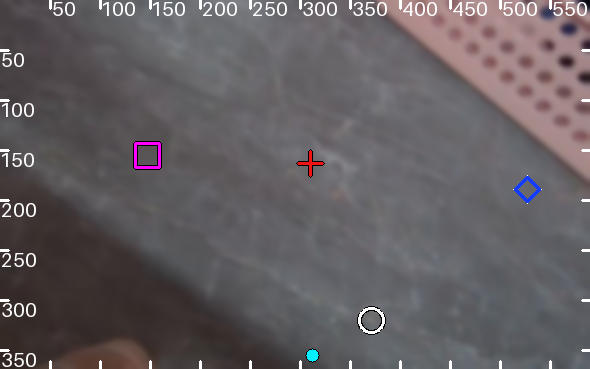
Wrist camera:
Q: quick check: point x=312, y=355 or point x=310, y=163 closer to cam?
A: point x=312, y=355
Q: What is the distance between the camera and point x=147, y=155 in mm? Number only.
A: 280
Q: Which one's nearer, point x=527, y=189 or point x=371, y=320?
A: point x=371, y=320
